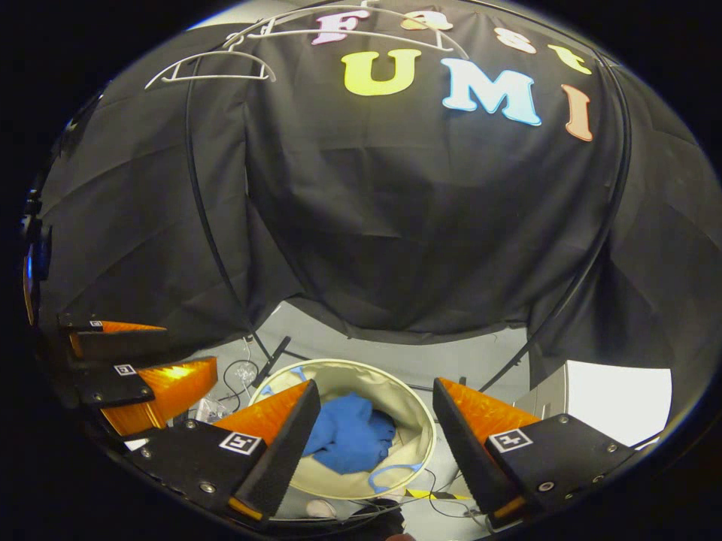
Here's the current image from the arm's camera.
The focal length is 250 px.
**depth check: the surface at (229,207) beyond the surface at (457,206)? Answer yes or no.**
yes

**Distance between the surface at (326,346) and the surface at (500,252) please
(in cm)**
around 100.4 cm

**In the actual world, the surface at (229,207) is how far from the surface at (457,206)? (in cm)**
around 92.6 cm

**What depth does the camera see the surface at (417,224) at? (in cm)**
around 86.0 cm

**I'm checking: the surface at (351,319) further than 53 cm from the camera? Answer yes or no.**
yes

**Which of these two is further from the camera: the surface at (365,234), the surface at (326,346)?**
the surface at (326,346)

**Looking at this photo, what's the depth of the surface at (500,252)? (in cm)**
around 85.7 cm

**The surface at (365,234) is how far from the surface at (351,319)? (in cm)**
around 58.2 cm

